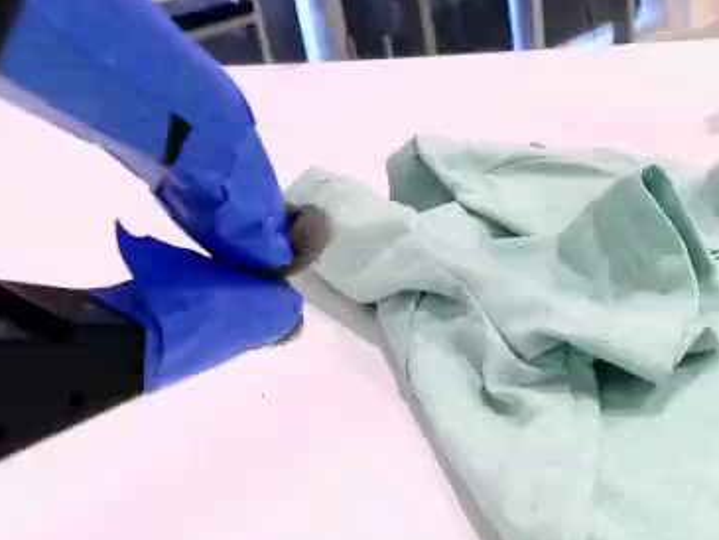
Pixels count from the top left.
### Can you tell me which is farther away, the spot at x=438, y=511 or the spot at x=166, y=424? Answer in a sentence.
The spot at x=166, y=424 is further away.

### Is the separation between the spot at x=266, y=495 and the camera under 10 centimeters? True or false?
false

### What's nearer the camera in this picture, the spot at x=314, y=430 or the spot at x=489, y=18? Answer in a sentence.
The spot at x=314, y=430 is nearer the lens.

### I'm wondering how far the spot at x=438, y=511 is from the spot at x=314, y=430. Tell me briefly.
~4.9 centimeters

